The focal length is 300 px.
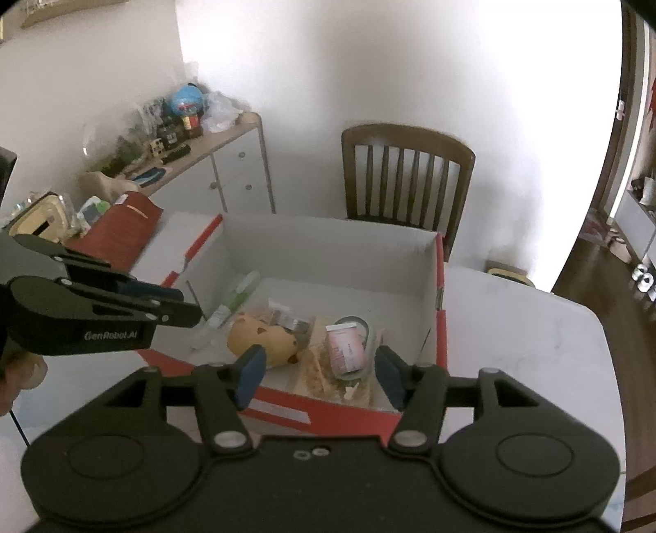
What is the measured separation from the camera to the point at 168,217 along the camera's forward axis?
24.01 inches

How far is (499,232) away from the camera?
1027 millimetres

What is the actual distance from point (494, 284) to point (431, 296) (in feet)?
0.579

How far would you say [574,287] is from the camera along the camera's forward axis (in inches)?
55.67

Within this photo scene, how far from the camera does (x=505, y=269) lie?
111.8 centimetres

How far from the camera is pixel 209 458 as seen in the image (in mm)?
50

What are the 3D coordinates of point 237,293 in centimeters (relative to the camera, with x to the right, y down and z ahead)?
(-11.4, 1.9, 40.1)

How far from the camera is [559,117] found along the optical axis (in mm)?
647

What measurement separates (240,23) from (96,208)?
2.708ft

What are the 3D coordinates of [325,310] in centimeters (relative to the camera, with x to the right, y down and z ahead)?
(0.5, 4.0, 39.2)

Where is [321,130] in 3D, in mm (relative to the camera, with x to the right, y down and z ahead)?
(-1, -550, 1027)

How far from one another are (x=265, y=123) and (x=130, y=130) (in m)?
0.525

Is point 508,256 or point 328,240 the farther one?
point 508,256

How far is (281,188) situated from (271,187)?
0.045 metres

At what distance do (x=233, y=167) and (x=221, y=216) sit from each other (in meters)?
0.705

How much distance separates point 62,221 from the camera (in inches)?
20.32

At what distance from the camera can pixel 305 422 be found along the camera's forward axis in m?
0.246

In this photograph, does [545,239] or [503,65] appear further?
[545,239]

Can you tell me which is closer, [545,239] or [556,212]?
[556,212]

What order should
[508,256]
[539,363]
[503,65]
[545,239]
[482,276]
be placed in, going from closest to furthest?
[539,363] < [482,276] < [503,65] < [545,239] < [508,256]

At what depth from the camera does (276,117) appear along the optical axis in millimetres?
1041

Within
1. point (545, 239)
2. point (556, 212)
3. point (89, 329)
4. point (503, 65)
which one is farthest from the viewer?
point (545, 239)

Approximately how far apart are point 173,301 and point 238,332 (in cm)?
12.5
